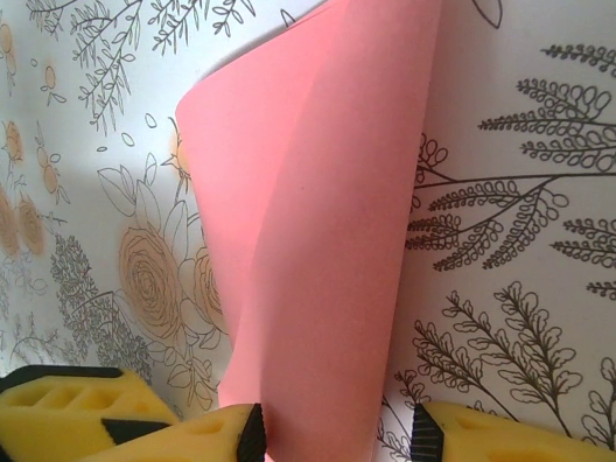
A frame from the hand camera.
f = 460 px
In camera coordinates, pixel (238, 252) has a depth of 11.8 cm.
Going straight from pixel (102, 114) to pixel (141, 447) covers 11.9 cm.
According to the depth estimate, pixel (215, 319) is 13.4 cm from the camera.
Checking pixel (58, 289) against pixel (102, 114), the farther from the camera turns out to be pixel (58, 289).
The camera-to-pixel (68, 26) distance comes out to 16.1 cm.
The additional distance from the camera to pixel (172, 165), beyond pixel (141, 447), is 6.2 cm.
